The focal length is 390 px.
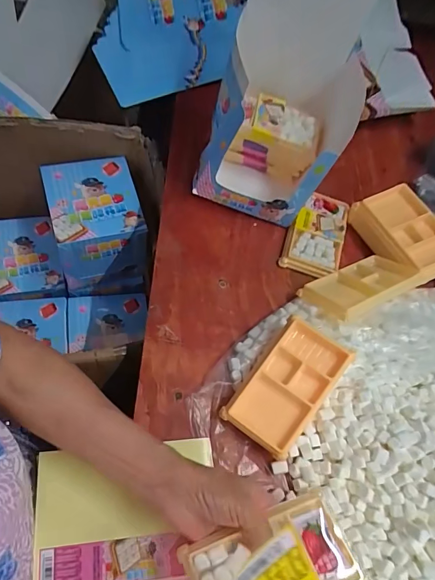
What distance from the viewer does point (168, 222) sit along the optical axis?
0.546m

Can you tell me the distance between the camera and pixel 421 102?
744mm

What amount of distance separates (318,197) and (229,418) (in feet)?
1.186

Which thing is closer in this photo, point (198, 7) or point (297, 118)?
point (297, 118)

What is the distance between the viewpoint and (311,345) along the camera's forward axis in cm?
43.3

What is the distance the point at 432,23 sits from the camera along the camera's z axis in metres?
0.900

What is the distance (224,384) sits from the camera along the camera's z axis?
423 mm

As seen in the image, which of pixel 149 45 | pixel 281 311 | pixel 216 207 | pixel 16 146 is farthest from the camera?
pixel 149 45

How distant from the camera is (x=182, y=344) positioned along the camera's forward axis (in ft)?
1.489

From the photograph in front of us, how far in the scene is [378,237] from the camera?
568 millimetres

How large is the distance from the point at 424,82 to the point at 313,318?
1.704 ft

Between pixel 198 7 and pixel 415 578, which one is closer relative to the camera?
pixel 415 578

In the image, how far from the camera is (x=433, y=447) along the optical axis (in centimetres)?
39.6

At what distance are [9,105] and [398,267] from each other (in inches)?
31.50

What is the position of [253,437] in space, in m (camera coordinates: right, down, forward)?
(0.037, 0.154, 0.392)

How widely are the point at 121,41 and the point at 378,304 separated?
600 millimetres

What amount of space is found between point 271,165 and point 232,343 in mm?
290

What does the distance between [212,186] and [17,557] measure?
46.5 cm

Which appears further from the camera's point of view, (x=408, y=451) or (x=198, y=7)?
(x=198, y=7)

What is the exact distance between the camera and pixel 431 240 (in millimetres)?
552

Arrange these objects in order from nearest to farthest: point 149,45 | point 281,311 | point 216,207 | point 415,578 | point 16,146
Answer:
point 415,578, point 281,311, point 216,207, point 16,146, point 149,45

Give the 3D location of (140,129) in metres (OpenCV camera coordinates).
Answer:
(-0.132, -0.261, 0.674)

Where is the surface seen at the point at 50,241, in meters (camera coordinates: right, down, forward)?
(-0.331, -0.093, 0.752)
